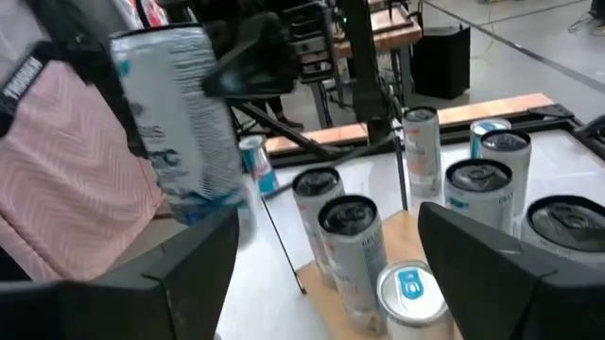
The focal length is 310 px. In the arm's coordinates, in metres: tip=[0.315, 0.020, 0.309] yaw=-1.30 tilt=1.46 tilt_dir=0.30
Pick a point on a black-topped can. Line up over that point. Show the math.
Black-topped can: at (563, 222)
Going straight down, the gripper lands: below the picture
Gap right in the picture ≈ 0.149 m
Gap up in the picture ≈ 0.080 m
Picture right, in the arm's axes = (cos(yaw), sin(yaw)) = (cos(-1.30), sin(-1.30)) = (0.267, -0.964)
Picture up, in the arm's axes = (-sin(yaw), cos(yaw)) = (0.964, 0.267)
Move = gap right × picture right + gap up × picture up = 0.149 × (0.267, -0.964) + 0.080 × (0.964, 0.267) = (0.117, -0.122) m
New position = tip + move = (0.315, 0.020) + (0.117, -0.122) = (0.432, -0.102) m
Distance to move = √(0.117² + (-0.122)²) = 0.169 m
Already lined up (within 0.02 m)? 0.169 ≥ 0.02, so no
